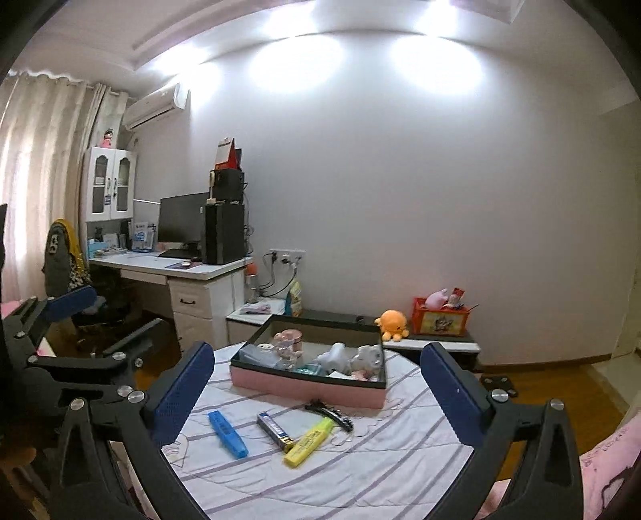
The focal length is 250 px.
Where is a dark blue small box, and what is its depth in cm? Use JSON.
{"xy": [276, 432], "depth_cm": 30.2}
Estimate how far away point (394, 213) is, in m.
1.44
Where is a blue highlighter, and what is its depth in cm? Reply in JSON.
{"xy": [227, 434], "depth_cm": 28.6}
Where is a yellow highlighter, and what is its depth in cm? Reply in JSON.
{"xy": [309, 441], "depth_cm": 29.3}
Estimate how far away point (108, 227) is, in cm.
179.6
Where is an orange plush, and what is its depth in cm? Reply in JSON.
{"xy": [392, 322], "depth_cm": 127.5}
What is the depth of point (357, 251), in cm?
153.7
